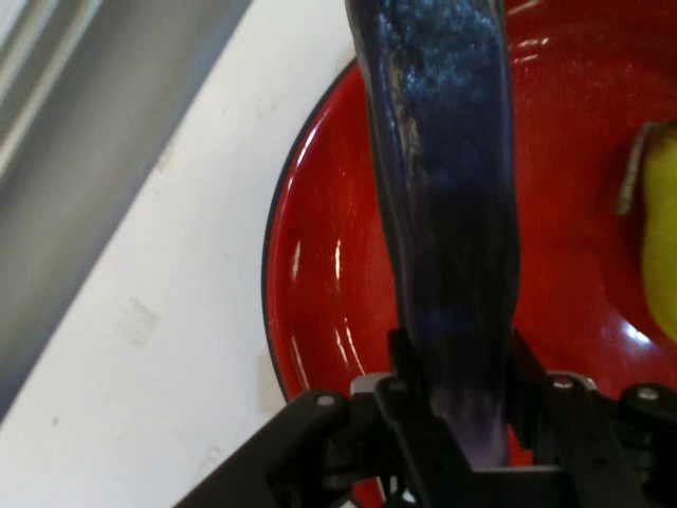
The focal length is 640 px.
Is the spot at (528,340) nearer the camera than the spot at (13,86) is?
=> Yes.
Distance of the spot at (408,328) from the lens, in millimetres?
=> 162 mm.
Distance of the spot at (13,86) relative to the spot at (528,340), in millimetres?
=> 309 mm.
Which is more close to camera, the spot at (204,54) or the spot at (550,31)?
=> The spot at (550,31).
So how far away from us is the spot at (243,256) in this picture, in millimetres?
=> 309 mm.
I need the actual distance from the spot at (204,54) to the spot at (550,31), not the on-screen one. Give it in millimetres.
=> 171 mm.
